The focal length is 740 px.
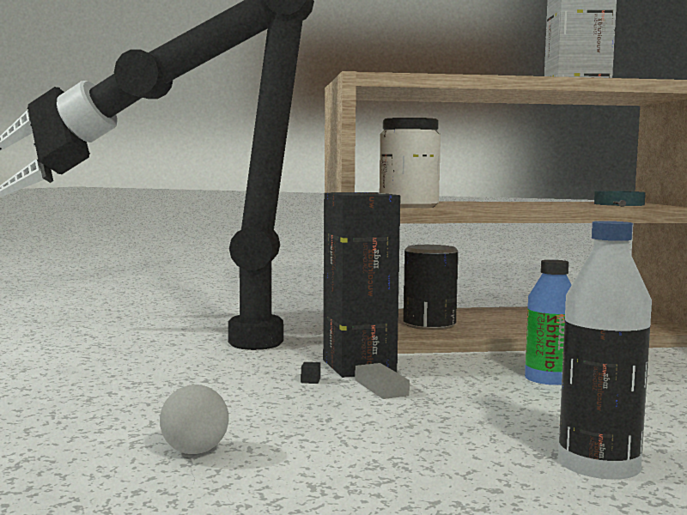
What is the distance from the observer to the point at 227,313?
119.1 cm

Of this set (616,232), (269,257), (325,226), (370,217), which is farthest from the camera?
(269,257)

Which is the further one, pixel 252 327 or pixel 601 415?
pixel 252 327

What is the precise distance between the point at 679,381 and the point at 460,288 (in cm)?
63.0

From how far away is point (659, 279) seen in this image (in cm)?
111.4

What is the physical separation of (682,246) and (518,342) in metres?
0.29

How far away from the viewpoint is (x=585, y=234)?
257.9 cm

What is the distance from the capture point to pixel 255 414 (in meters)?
0.72

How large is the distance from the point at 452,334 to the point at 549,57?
43.0cm

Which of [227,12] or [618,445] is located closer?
[618,445]

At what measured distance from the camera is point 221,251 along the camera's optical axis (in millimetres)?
2018

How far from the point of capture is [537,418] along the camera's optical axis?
71.5 cm

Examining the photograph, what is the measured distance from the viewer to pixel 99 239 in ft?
7.53

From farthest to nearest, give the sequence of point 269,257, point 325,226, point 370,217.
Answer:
point 269,257 → point 325,226 → point 370,217

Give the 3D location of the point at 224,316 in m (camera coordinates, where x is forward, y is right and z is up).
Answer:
(1.171, -0.187, -0.093)

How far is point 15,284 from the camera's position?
1.45 m

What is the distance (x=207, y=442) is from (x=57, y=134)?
1.710 ft

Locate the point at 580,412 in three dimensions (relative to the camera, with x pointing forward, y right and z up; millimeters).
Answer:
(583, 185, -121)

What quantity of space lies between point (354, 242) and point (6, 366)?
17.23 inches

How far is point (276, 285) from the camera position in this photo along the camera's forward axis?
146.8 centimetres

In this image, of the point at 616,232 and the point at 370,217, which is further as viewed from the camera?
the point at 370,217

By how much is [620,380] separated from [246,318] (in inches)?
20.81

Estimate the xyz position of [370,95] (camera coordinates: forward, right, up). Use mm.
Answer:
(1032, 38, 224)
